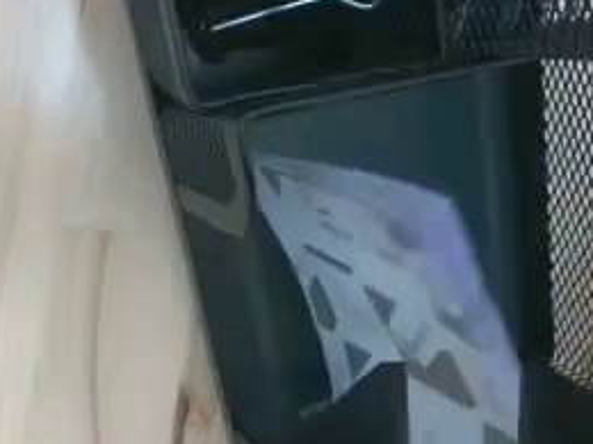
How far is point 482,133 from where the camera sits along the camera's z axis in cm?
20.1

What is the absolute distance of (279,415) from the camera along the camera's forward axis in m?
0.19

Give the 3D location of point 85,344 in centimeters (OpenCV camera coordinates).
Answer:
(-4.6, 2.8, 17.1)

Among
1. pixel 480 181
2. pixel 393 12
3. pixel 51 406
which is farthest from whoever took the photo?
pixel 480 181

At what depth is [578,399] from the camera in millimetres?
85

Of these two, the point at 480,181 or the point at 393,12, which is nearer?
the point at 393,12

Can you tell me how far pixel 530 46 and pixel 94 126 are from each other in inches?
3.53

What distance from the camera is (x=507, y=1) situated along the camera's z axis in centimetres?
13.1

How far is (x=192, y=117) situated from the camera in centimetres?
13.6

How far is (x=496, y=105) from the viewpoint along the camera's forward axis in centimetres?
20.1

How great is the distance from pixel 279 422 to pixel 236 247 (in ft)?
0.16

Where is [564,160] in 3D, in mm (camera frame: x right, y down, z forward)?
(74, -17, 196)

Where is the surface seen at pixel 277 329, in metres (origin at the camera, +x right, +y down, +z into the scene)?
(-0.004, 0.027, 0.186)

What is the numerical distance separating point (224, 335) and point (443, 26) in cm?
8.9

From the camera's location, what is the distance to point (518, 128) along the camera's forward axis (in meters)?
0.20

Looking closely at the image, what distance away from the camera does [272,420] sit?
0.19 meters

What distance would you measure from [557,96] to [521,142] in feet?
0.06

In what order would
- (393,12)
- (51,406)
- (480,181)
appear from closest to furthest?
(393,12) → (51,406) → (480,181)

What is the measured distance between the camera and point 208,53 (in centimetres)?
15.4

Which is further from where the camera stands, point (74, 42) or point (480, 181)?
point (480, 181)

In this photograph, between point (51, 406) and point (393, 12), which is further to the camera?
point (51, 406)

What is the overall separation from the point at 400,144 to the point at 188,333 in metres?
0.07
